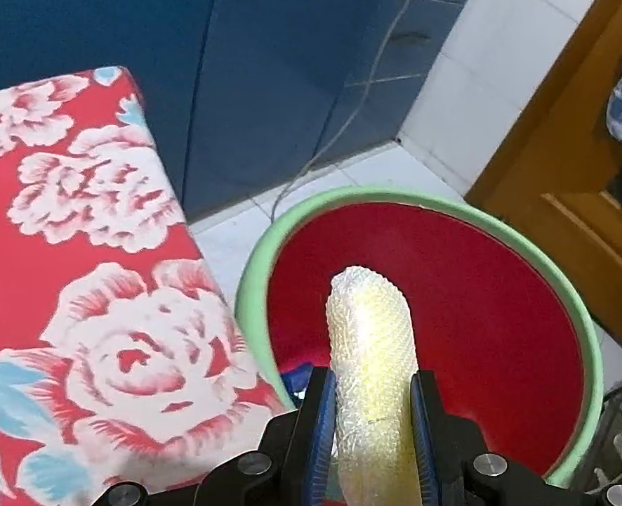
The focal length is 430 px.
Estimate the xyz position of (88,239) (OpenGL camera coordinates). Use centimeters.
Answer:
(-11.5, 0.7, -20.3)

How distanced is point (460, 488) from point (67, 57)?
0.581 meters

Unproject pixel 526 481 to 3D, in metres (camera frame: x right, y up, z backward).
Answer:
(0.038, -0.041, -0.063)

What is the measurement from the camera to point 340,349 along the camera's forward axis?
0.122 meters

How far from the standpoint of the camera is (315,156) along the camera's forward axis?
105.6cm

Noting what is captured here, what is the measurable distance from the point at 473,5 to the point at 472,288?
38.29 inches

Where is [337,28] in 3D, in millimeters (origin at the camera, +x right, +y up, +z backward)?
(38, 431, -754)

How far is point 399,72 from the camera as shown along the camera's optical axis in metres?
1.039

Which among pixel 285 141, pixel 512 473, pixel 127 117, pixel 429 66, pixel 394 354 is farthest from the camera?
pixel 429 66

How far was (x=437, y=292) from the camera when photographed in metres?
0.373

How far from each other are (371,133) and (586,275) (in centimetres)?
72.3

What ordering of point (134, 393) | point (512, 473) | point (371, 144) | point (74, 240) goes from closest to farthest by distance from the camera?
1. point (512, 473)
2. point (134, 393)
3. point (74, 240)
4. point (371, 144)

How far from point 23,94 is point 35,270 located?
0.173 m

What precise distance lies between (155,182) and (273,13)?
520 millimetres

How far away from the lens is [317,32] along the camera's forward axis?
0.728 metres

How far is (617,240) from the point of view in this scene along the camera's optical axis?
35.80 inches

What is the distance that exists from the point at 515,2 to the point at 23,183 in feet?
3.709

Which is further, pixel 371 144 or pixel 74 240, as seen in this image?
pixel 371 144

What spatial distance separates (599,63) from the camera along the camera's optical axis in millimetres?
752

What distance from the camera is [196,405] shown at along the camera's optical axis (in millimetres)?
166

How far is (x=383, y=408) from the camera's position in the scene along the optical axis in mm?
107

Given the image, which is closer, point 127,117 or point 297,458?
point 297,458
